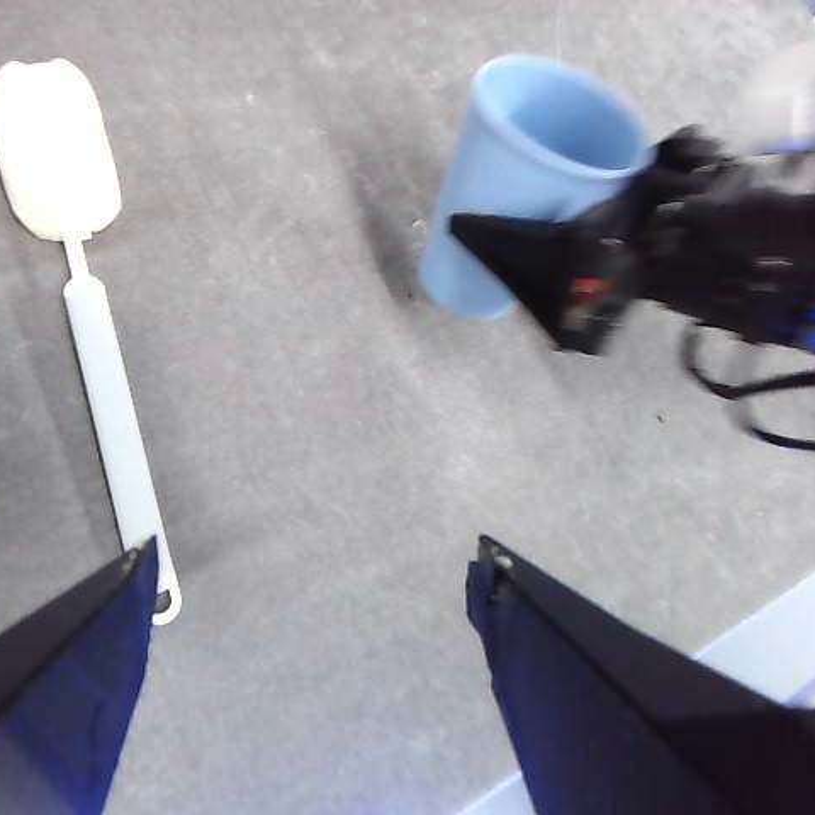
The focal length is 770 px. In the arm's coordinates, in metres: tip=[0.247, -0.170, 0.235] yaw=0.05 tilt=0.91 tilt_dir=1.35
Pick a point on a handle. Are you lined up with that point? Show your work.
Handle: pixel (140, 522)
Where the gripper would land, going straight down: (138, 726)
Gap right in the picture ≈ -0.011 m
Gap up in the picture ≈ 0.081 m
Picture right, in the arm's axes = (cos(yaw), sin(yaw)) = (cos(0.05), sin(0.05)) = (0.999, 0.050)
Picture up, in the arm's axes = (-sin(yaw), cos(yaw)) = (-0.050, 0.999)
Move = gap right × picture right + gap up × picture up = -0.011 × (0.999, 0.050) + 0.081 × (-0.050, 0.999) = (-0.015, 0.080) m
Target = tip + move = (0.247, -0.170) + (-0.015, 0.080) = (0.232, -0.090) m
Length of the move = √((-0.015)² + 0.080²) = 0.081 m
Lined up (within 0.02 m)? 0.081 ≥ 0.02, so no
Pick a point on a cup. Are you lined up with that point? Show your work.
Cup: pixel (510, 162)
Where the gripper would land, going straight down: (138, 726)
Gap right in the picture ≈ 0.119 m
Gap up in the picture ≈ 0.220 m
Picture right, in the arm's axes = (cos(yaw), sin(yaw)) = (cos(0.05), sin(0.05)) = (0.999, 0.050)
Picture up, in the arm's axes = (-sin(yaw), cos(yaw)) = (-0.050, 0.999)
Move = gap right × picture right + gap up × picture up = 0.119 × (0.999, 0.050) + 0.220 × (-0.050, 0.999) = (0.108, 0.226) m
Target = tip + move = (0.247, -0.170) + (0.108, 0.226) = (0.355, 0.056) m
Length of the move = √(0.108² + 0.226²) = 0.250 m
Lined up (within 0.02 m)? 0.250 ≥ 0.02, so no
